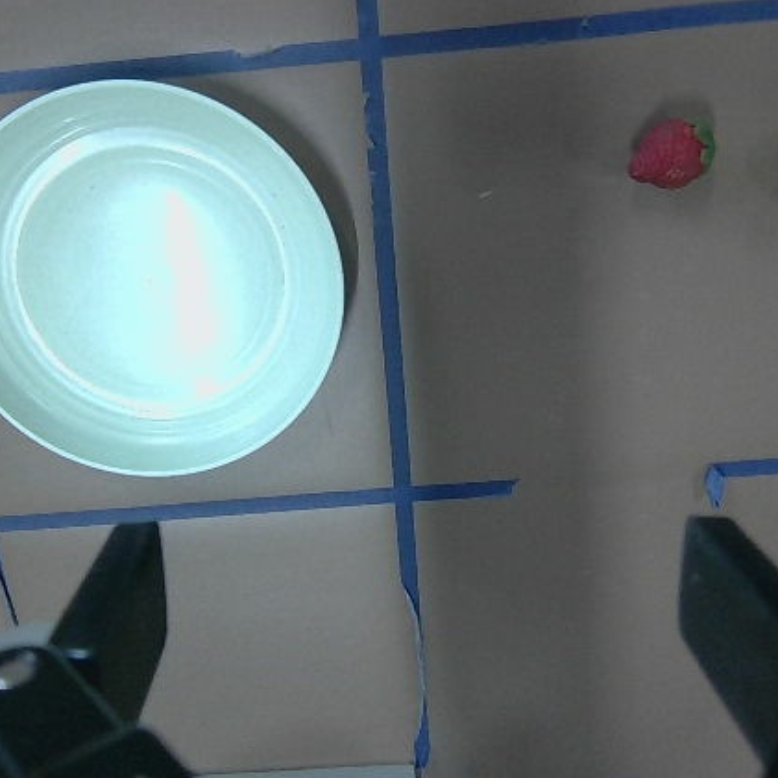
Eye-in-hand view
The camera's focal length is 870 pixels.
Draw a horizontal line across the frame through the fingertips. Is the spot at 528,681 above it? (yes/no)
No
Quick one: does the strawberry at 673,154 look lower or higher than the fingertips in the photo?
Higher
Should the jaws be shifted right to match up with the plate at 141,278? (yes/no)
No
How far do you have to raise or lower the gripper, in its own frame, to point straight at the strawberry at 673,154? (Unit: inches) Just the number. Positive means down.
-2.7
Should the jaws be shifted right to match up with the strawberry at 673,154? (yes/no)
Yes
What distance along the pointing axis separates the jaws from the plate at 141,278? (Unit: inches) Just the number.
11.0
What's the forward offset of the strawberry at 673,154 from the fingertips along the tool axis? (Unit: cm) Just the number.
25.0
